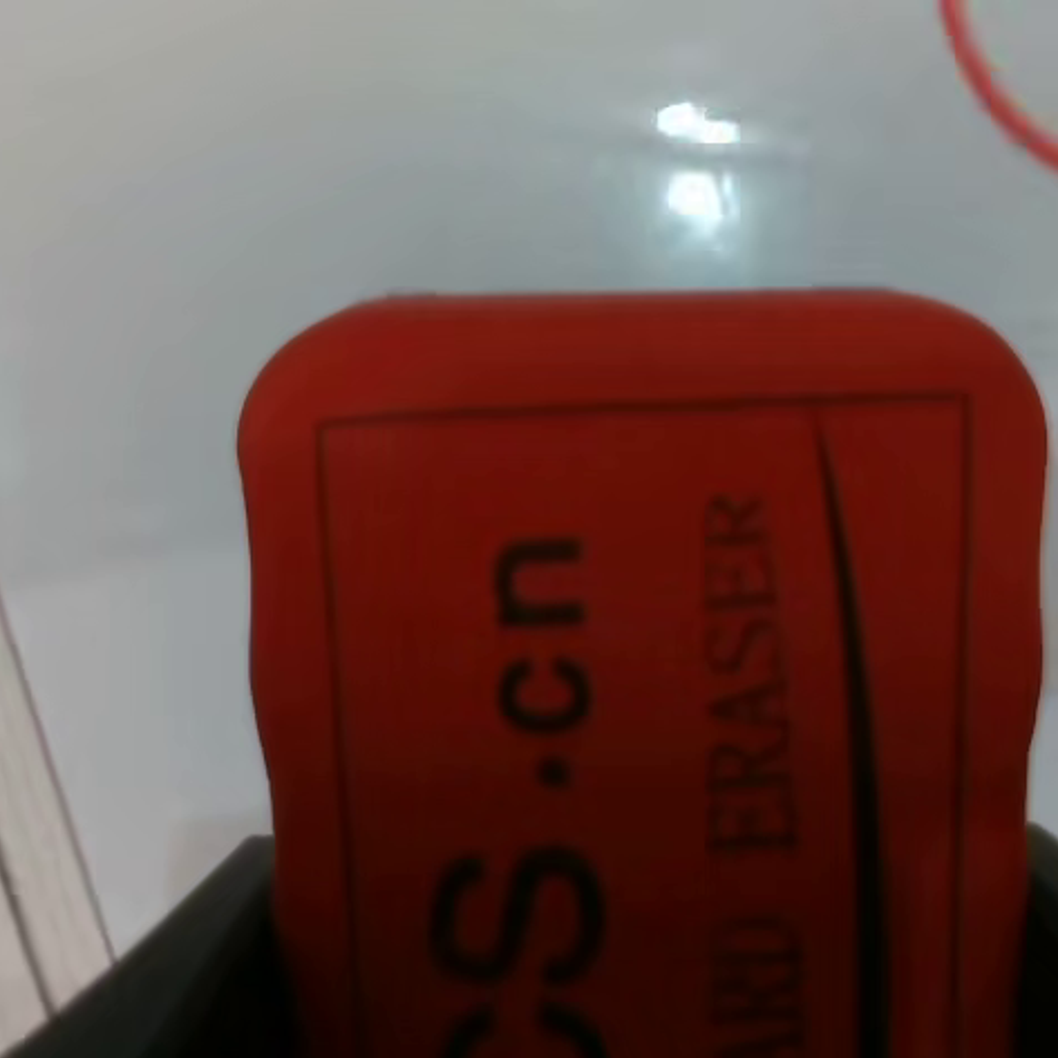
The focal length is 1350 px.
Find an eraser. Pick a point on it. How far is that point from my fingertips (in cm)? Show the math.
Where the fingertips would meet: at (645, 876), depth ≈ 12.4 cm
Eraser: at (645, 647), depth ≈ 9.6 cm
Ahead = object depth - fingertip depth = 9.6 - 12.4 = -2.8 cm
Right of the fingertips ≈ -0.1 cm
Down from the fingertips ≈ -2.3 cm
Total distance = √(ahead² + right² + down²) = √((-2.8)² + (-0.1)² + (-2.3)²) = 3.6 cm
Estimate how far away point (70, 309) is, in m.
0.167
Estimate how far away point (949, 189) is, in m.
0.166
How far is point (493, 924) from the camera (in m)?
0.099
